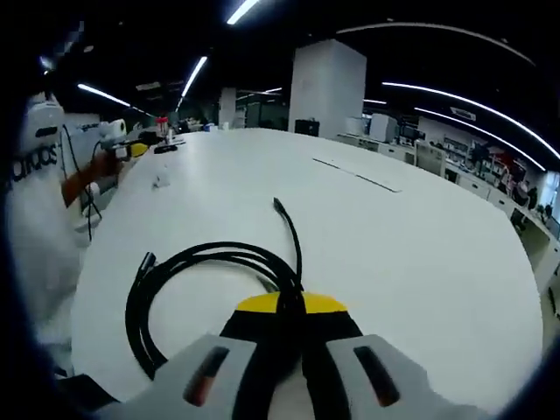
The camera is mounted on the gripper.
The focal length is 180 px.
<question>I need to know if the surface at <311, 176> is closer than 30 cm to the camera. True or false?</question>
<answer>False</answer>
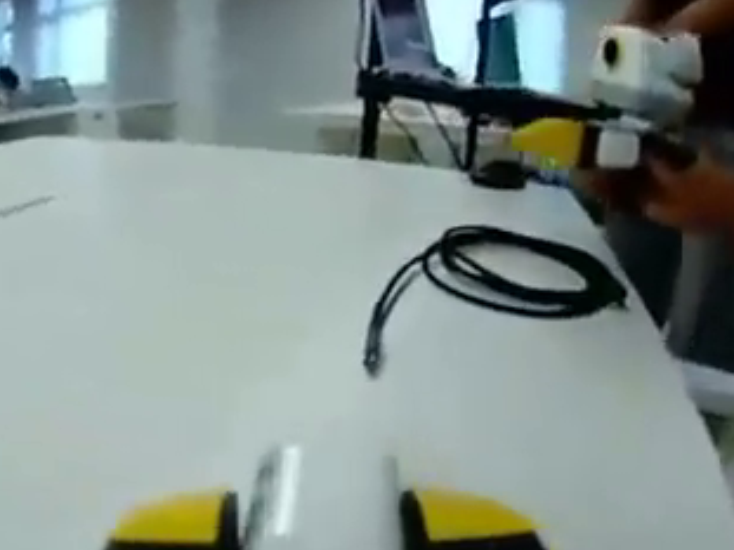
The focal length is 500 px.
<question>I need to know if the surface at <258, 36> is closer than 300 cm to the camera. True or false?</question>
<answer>False</answer>
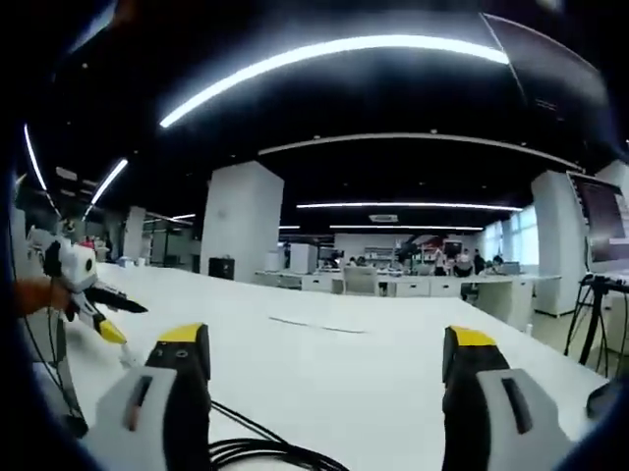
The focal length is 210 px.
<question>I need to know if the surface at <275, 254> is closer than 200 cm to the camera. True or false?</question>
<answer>False</answer>
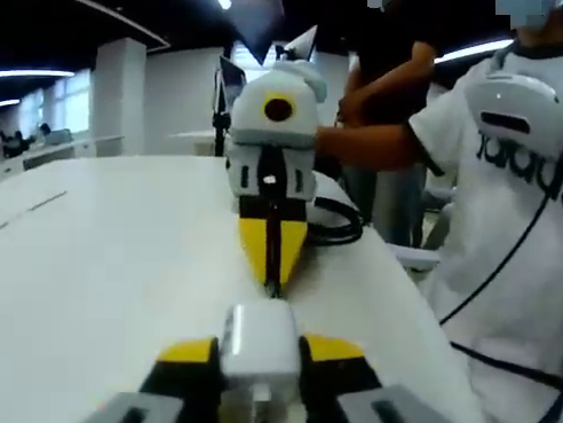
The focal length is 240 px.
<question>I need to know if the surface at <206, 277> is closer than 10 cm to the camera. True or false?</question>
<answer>False</answer>
